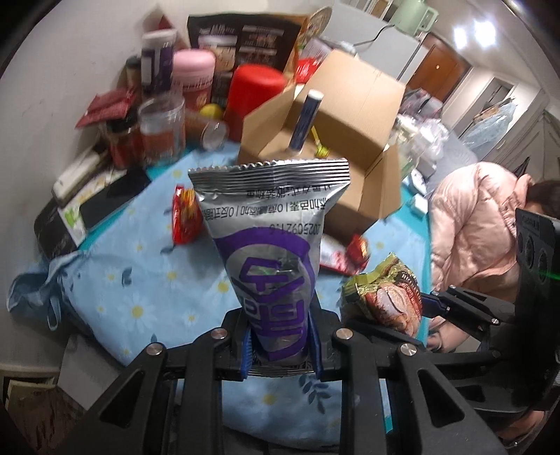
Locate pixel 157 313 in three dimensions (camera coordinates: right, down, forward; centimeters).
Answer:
(-15.2, 9.7, 22.6)

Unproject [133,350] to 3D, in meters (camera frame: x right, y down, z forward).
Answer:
(-0.180, 0.141, 0.192)

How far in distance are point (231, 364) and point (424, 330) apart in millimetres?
428

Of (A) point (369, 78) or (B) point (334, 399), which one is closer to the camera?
(B) point (334, 399)

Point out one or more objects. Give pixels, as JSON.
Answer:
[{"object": "pink jacket", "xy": [476, 231]}]

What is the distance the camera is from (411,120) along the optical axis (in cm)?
46.8

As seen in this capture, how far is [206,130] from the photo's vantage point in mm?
330

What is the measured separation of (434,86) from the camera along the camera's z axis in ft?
7.330

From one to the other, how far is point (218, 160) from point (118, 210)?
203 mm

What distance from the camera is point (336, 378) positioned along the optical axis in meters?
0.066

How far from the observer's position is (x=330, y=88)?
0.410 metres

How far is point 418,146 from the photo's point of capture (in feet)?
1.096

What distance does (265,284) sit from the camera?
0.232 ft

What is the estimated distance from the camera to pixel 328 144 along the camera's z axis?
0.471 meters

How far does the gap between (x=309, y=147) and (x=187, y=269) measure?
375mm

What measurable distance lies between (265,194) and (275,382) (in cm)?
25.2

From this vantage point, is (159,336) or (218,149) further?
(218,149)

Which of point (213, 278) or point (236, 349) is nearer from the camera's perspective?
point (236, 349)
